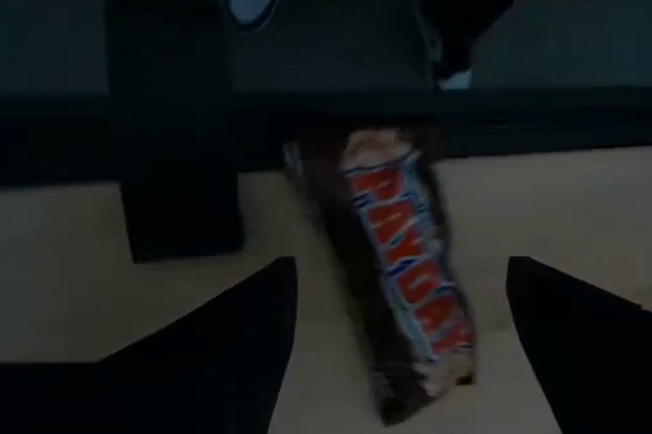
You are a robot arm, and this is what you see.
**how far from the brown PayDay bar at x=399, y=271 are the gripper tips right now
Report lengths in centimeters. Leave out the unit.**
1.0

